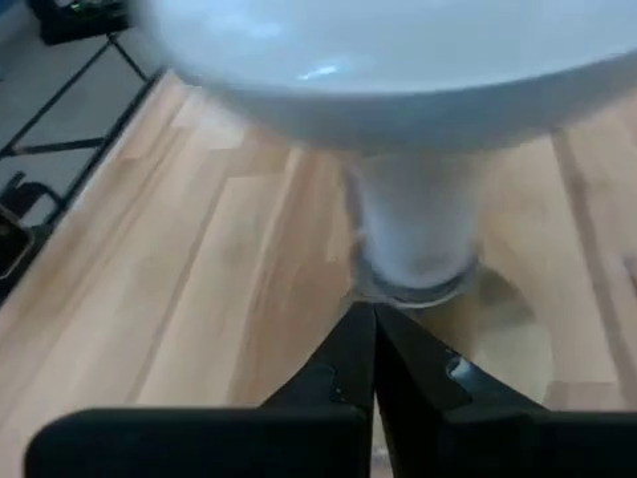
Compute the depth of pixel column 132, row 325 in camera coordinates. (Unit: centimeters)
About 25.3 centimeters.
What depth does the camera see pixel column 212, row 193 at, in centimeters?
About 31.4 centimeters.
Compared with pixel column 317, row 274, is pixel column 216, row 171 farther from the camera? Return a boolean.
True
